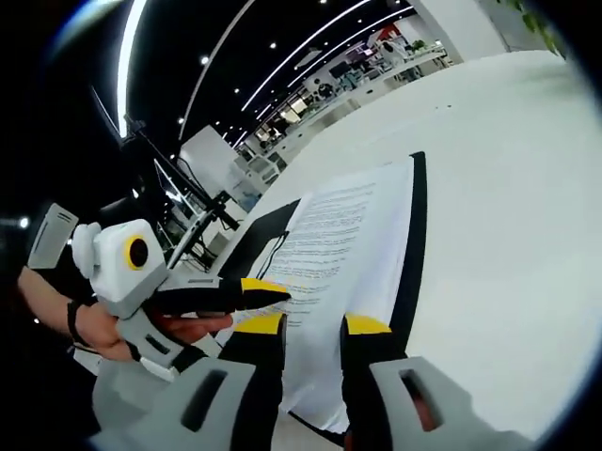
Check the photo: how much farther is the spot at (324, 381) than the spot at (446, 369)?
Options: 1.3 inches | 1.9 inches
1.3 inches
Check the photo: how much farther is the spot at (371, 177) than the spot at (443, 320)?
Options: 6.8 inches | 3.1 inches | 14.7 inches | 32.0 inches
6.8 inches
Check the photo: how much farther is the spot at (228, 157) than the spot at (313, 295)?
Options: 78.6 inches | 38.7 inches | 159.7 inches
159.7 inches
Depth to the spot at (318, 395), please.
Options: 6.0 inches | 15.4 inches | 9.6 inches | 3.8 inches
3.8 inches
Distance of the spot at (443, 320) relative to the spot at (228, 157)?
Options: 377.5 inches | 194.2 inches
194.2 inches
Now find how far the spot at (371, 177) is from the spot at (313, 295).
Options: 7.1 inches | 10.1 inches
7.1 inches
